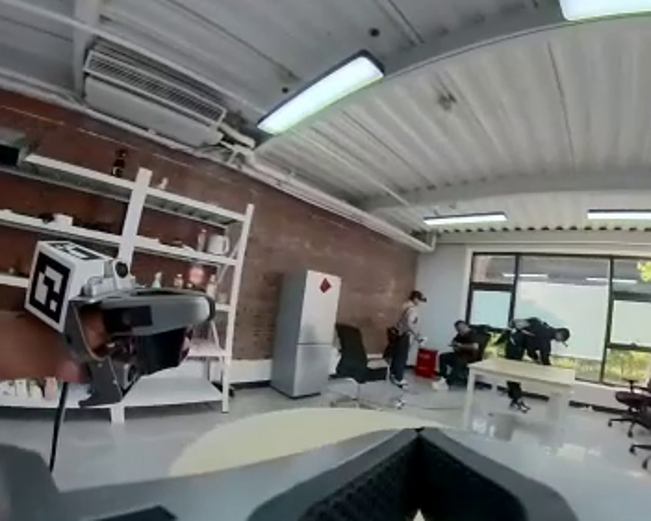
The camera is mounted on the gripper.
The spot at [488, 375] or the spot at [238, 184], farther from camera?
Answer:
the spot at [238, 184]
How far is the spot at [269, 236] from me, looking through this camera?
Answer:
3.60 meters
depth of the spot at [557, 154]
Answer:
1.97 meters
